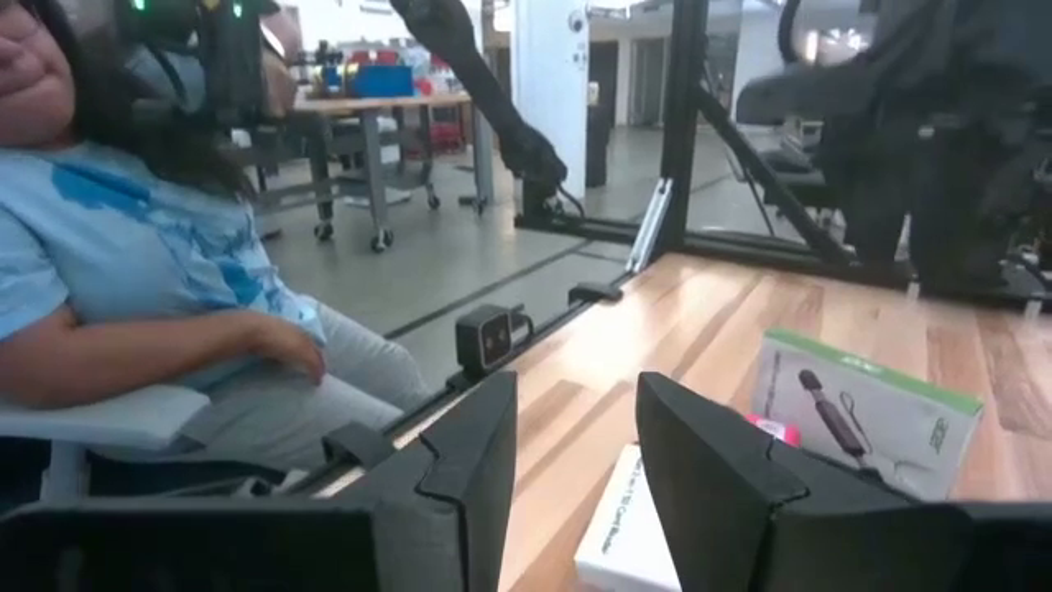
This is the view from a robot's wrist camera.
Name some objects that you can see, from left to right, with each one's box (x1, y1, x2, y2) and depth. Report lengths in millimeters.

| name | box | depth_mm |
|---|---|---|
| blue bin | [352, 64, 416, 99] | 3221 |
| wooden workbench | [500, 255, 1052, 592] | 566 |
| small white box | [575, 446, 681, 592] | 260 |
| white product box | [751, 331, 983, 502] | 315 |

